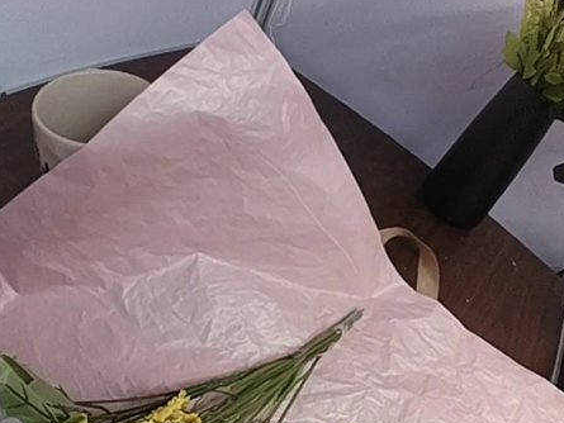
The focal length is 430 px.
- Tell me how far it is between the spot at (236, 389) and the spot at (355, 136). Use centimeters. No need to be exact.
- approximately 44 cm
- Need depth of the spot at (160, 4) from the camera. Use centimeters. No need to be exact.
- approximately 58 cm
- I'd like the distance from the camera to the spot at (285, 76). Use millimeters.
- approximately 283 mm
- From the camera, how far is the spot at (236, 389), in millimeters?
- approximately 284 mm
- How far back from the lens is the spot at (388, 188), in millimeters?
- approximately 553 mm
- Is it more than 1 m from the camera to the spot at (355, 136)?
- no
